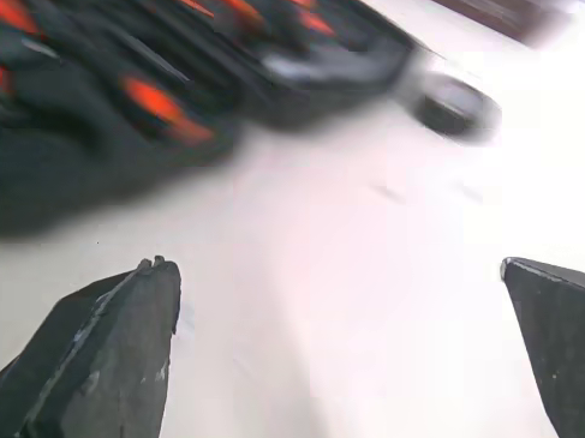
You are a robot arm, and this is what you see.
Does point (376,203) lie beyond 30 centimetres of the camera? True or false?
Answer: false
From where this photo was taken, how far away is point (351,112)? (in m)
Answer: About 0.281 metres.
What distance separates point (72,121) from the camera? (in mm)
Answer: That's 209 millimetres.
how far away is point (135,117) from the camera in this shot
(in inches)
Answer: 8.5 inches from the camera.
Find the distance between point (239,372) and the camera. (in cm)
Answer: Roughly 15.3 centimetres from the viewpoint.
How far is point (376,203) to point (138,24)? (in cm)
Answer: The distance is about 17.4 centimetres.
